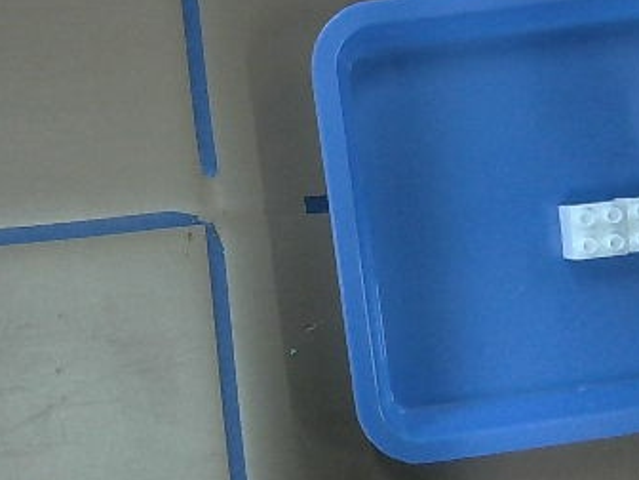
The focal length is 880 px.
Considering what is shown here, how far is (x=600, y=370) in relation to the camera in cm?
54.6

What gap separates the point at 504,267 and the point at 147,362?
223 millimetres

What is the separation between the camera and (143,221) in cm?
52.0

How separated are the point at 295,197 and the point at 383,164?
0.056m

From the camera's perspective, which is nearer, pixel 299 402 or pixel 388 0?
pixel 388 0

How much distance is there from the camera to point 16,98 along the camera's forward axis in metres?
0.511

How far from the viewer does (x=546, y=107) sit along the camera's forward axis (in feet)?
1.751

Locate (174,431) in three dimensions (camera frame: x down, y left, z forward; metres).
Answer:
(0.115, 0.088, 0.528)

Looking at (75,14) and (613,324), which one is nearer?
(75,14)

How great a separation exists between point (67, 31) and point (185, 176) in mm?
110

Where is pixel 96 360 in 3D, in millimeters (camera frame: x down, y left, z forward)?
(72, 134, 522)

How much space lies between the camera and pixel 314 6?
0.522 m

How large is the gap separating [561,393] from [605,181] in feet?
0.428

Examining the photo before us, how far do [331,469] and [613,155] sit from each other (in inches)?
10.02

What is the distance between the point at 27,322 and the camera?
0.518m

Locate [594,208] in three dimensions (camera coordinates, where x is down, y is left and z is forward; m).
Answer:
(-0.018, -0.159, 0.519)

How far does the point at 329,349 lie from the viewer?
533 millimetres

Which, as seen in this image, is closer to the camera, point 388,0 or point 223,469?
point 388,0

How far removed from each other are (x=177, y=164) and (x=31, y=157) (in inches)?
3.41

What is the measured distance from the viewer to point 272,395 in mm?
532

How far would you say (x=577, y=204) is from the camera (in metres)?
0.522
